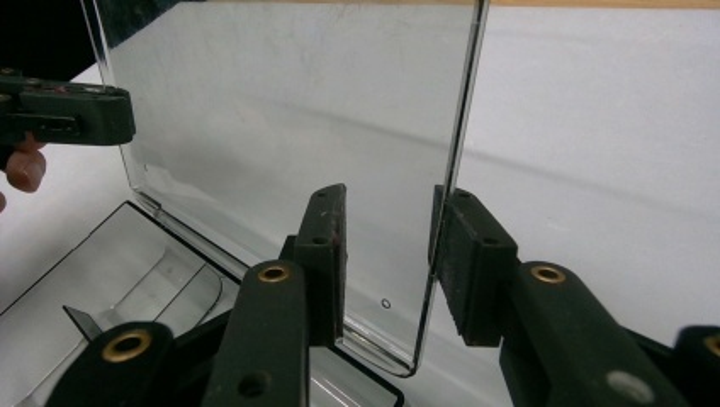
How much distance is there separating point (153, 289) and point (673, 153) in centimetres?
28.9

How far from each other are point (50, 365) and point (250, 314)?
0.217 metres

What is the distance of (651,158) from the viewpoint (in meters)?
0.182

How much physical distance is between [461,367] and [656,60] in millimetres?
219

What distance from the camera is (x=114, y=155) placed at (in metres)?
0.330

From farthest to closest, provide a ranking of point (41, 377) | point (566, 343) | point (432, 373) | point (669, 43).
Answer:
point (669, 43), point (41, 377), point (432, 373), point (566, 343)

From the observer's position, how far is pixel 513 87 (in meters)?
0.239

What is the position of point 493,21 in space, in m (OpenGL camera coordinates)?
(0.107, 0.146, -0.290)

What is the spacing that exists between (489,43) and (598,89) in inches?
3.46

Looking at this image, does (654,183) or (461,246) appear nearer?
(461,246)

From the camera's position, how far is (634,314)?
144mm

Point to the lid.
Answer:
(289, 109)

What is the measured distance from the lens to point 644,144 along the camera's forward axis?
0.188 meters

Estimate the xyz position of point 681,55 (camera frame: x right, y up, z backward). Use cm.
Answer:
(19.2, 8.9, -21.8)

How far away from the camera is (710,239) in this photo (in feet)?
0.501

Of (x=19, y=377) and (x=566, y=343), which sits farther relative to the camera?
(x=19, y=377)

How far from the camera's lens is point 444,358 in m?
0.152

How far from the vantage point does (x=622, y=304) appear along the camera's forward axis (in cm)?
14.7
